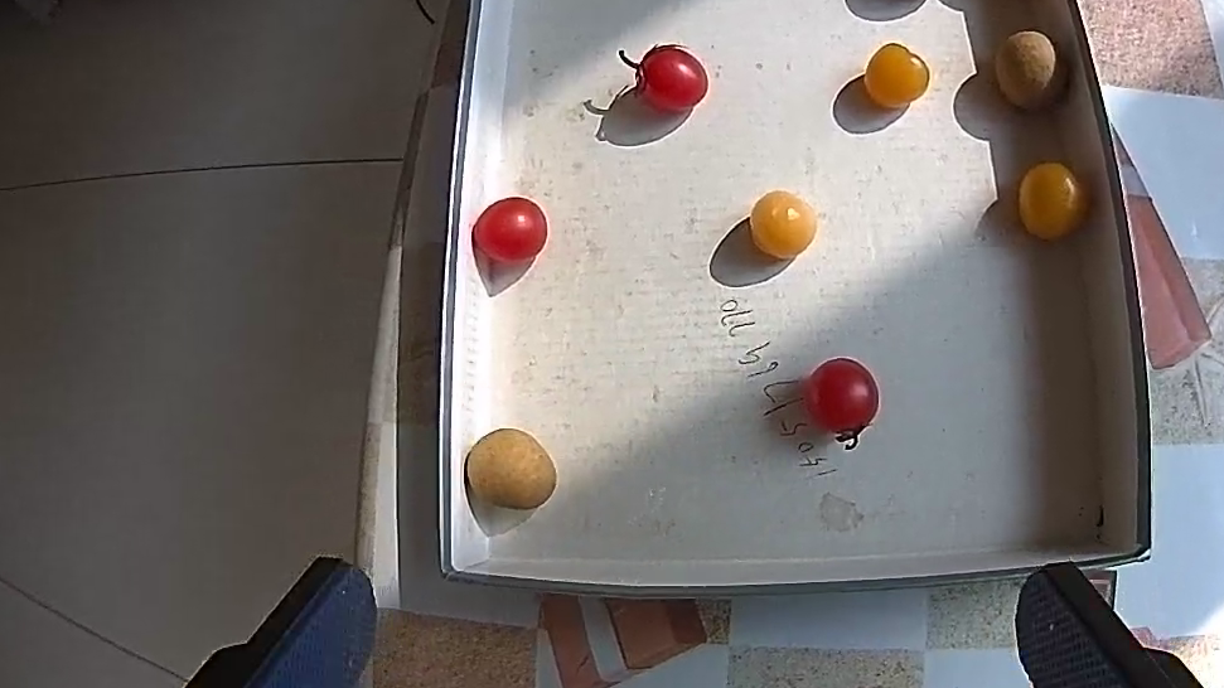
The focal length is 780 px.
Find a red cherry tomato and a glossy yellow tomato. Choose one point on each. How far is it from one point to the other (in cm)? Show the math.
Red cherry tomato: pixel (843, 393), depth ≈ 22.0 cm
Glossy yellow tomato: pixel (899, 74), depth ≈ 23.6 cm
Gap across the image ≈ 10.4 cm
Depth gap = 23.6 − 22.0 = 1.6 cm
Total distance = √(gap across the image² + depth gap²) = √(10.4² + 1.6²) = 10.5 cm
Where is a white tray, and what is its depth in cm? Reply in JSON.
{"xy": [647, 348], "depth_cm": 24.7}
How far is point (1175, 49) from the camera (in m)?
0.245
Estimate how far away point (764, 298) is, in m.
0.245
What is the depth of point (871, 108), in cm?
25.2
